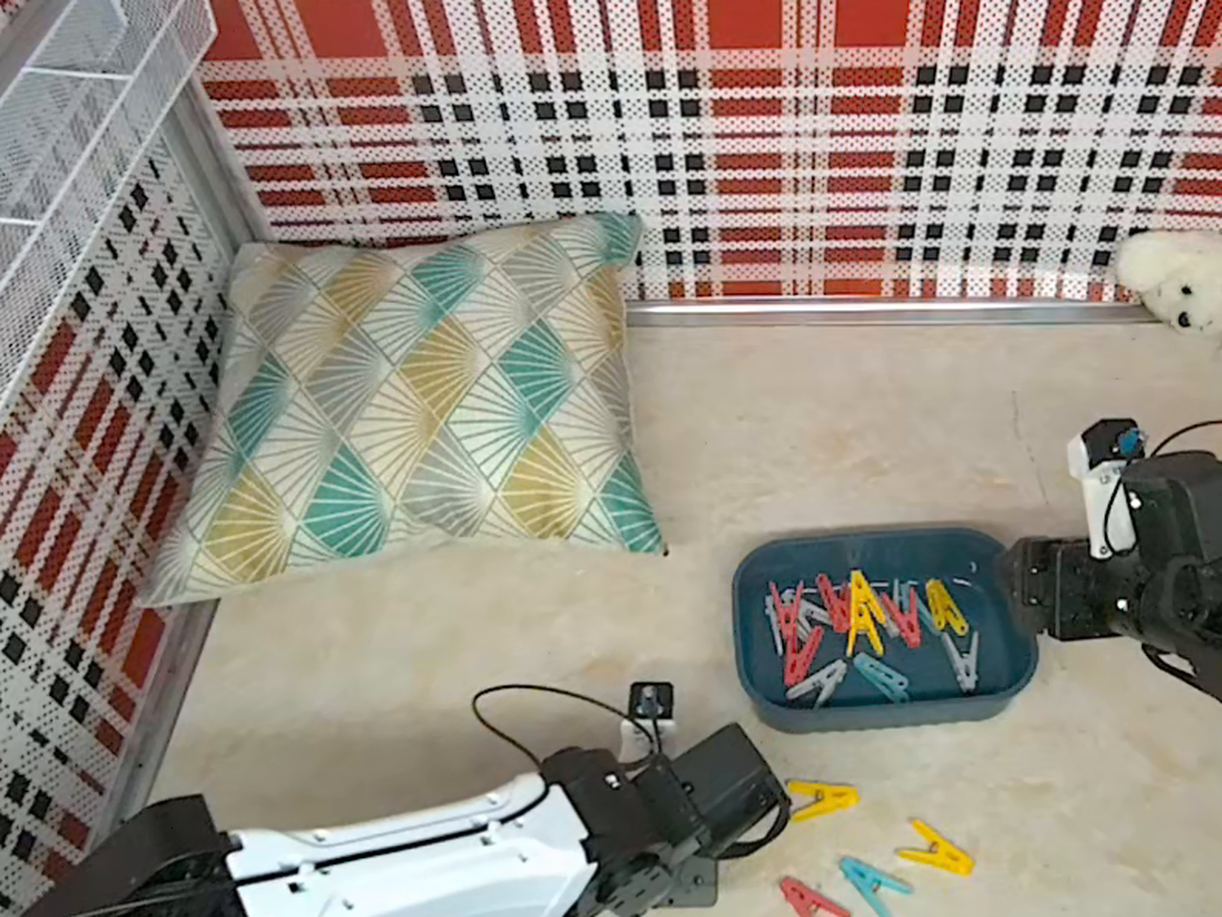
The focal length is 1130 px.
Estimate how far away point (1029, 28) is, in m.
1.037
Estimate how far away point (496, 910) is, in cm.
54.9
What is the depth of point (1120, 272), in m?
1.221
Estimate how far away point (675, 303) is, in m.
1.306
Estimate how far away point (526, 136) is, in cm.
112.3
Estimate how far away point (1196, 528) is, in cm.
64.1
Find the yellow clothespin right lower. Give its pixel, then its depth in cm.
(945, 854), 86.0 cm
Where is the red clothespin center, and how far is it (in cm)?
(809, 906), 84.5 cm
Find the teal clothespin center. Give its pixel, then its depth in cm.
(867, 882), 85.1 cm
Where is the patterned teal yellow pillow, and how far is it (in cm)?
(472, 389), 95.2 cm
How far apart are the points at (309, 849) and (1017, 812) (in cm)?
58.0
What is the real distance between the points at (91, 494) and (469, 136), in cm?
47.0
